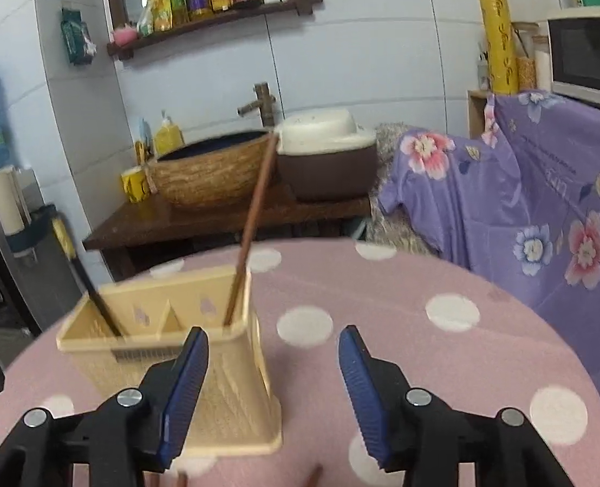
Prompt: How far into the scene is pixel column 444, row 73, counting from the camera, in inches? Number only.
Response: 39.5

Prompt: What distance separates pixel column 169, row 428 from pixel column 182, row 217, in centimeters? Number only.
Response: 81.1

